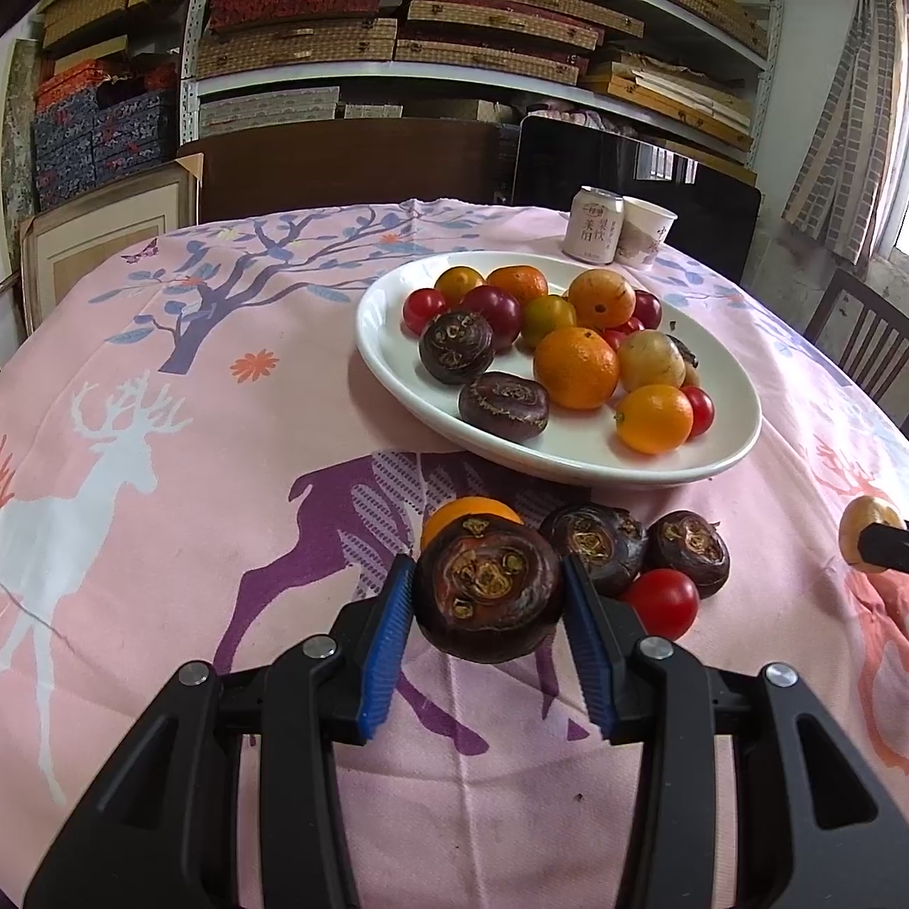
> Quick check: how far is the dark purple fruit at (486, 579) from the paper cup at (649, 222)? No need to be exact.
49 cm
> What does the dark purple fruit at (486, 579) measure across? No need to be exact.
4 cm
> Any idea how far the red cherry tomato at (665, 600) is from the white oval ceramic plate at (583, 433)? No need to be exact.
11 cm
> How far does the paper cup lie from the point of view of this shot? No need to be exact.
43 cm
